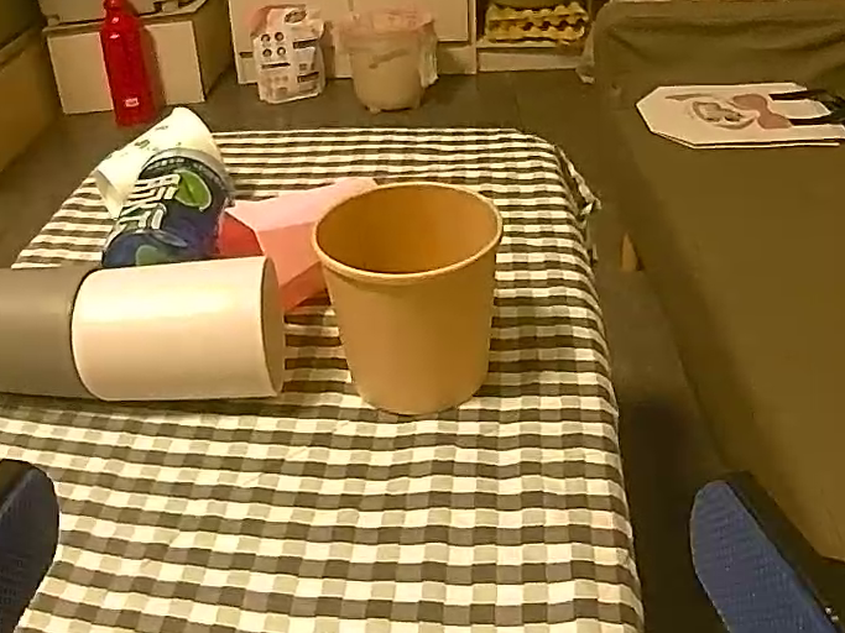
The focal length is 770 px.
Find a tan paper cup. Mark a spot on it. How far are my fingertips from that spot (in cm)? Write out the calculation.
Where the fingertips would meet: pixel (385, 459), depth ≈ 12.9 cm
Tan paper cup: pixel (410, 292), depth ≈ 32.5 cm
Ahead = object depth - fingertip depth = 32.5 - 12.9 = 19.6 cm
Right of the fingertips ≈ 1.2 cm
Down from the fingertips ≈ -1.8 cm
Total distance = √(ahead² + right² + down²) = √(19.6² + 1.2² + (-1.8)²) = 19.7 cm
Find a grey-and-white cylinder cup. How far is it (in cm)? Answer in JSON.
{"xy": [107, 335], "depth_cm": 35.5}
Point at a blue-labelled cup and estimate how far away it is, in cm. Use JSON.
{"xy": [168, 212], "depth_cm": 42.9}
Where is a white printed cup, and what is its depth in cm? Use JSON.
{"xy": [144, 156], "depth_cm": 52.1}
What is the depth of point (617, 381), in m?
1.115
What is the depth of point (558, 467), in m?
0.331
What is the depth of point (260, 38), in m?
2.041
